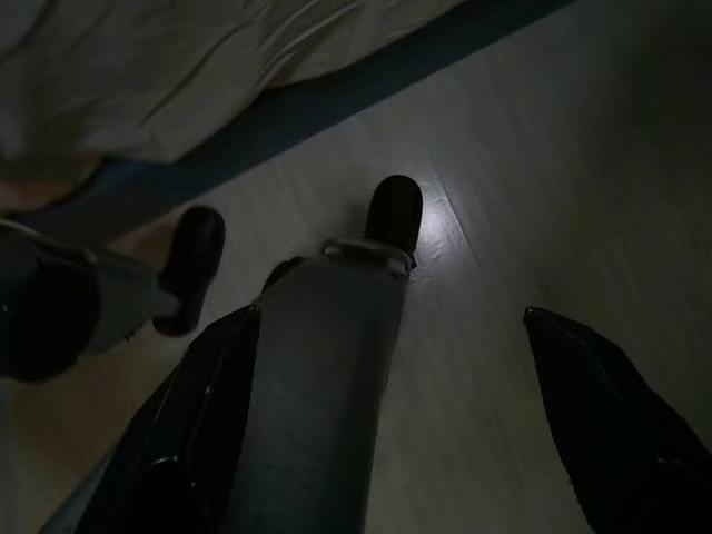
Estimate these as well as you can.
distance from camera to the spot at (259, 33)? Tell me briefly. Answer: The spot at (259, 33) sits about 31 centimeters away.
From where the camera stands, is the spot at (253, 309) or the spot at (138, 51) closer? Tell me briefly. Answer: The closer one is the spot at (253, 309).
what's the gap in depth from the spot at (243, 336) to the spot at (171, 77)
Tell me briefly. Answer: Approximately 22 centimeters.
